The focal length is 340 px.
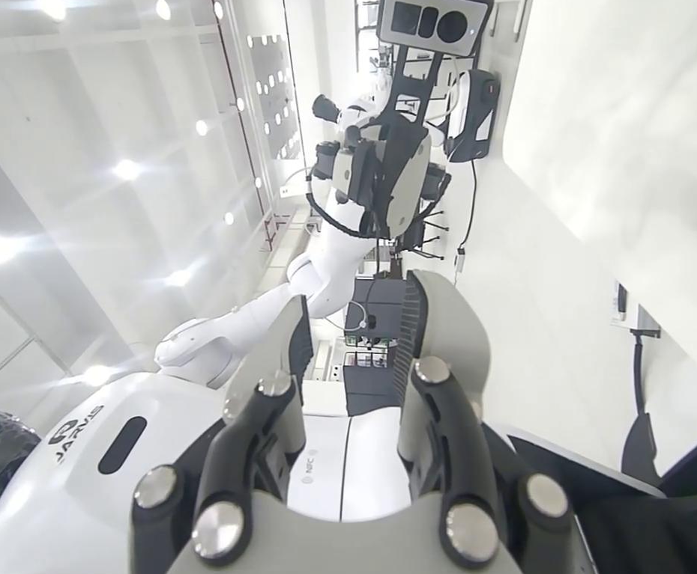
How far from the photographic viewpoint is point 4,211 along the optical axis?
377.7 cm

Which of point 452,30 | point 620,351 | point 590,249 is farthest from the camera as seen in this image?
point 620,351

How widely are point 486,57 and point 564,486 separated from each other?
3.444 metres

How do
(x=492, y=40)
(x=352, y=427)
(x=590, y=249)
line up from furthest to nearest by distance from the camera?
(x=492, y=40), (x=352, y=427), (x=590, y=249)

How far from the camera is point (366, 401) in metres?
5.157

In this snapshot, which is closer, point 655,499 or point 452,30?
point 452,30

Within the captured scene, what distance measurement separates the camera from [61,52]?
4.044m

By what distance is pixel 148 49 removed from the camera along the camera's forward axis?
16.388 feet

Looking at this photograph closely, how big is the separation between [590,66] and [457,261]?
360.9 centimetres

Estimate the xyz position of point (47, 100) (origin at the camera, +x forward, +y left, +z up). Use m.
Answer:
(3.960, 3.497, 2.163)

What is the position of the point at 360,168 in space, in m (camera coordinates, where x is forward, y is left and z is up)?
(0.172, -0.006, 0.060)

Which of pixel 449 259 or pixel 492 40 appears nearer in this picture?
pixel 492 40

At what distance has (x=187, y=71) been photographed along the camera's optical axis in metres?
5.624

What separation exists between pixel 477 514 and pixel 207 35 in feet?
25.520

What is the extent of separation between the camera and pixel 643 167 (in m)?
0.285

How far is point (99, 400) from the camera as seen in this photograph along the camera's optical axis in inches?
16.99

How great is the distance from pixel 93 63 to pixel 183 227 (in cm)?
233.8

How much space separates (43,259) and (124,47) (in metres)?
3.081

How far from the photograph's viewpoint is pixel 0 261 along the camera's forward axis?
150.58 inches

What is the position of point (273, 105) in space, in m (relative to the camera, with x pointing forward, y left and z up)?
(6.757, 1.489, 3.637)

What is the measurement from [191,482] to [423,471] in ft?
0.171

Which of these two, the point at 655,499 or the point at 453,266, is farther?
the point at 453,266

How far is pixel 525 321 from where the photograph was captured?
2081mm
